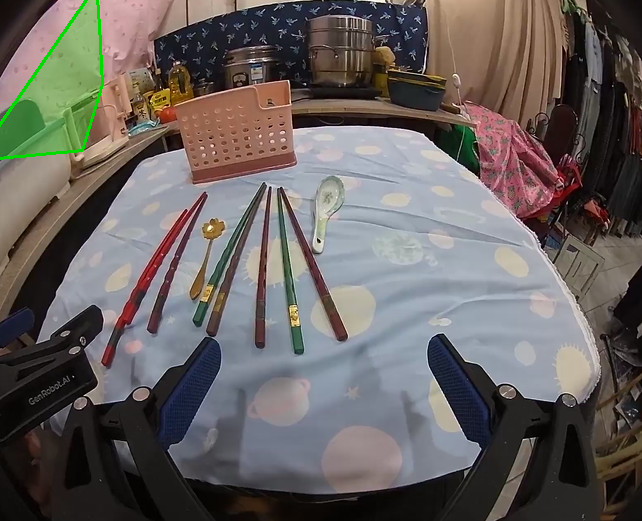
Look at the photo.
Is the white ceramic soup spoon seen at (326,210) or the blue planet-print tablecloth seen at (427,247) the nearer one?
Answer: the blue planet-print tablecloth
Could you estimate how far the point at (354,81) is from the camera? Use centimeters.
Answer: 81.9 centimeters
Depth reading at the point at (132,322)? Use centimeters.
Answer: 19.0 centimeters
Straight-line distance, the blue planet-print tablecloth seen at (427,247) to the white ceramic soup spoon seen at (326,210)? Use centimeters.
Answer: 12.3 centimeters
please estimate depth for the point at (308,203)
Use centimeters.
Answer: 31.4 centimeters
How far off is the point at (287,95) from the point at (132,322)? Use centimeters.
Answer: 39.7 centimeters
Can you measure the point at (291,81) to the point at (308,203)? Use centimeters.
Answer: 120.1 centimeters
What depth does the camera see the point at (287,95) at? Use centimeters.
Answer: 36.2 centimeters
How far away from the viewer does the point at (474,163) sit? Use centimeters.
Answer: 85.7 centimeters
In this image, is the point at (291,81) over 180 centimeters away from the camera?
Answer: no
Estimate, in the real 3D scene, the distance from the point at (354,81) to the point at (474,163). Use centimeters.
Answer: 58.7 centimeters
